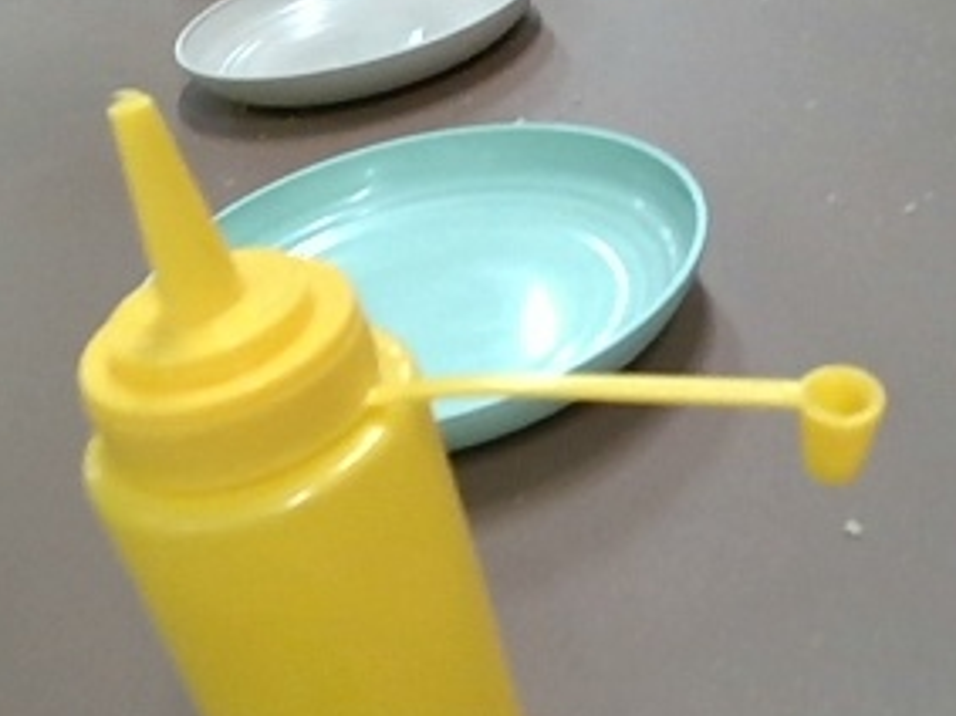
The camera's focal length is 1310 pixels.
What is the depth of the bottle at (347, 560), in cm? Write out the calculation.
Real span ≈ 4.5 cm
Edges: (170, 650), (462, 503)
Span in the image = √((462 − 170)² + (650 − 503)²) = 327 px
Depth = focal length × real span ÷ span in the image = 1310 × 4.5 ÷ 327 = 18.0 cm
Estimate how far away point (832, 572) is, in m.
0.318
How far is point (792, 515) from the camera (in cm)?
33.6
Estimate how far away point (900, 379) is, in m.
0.373
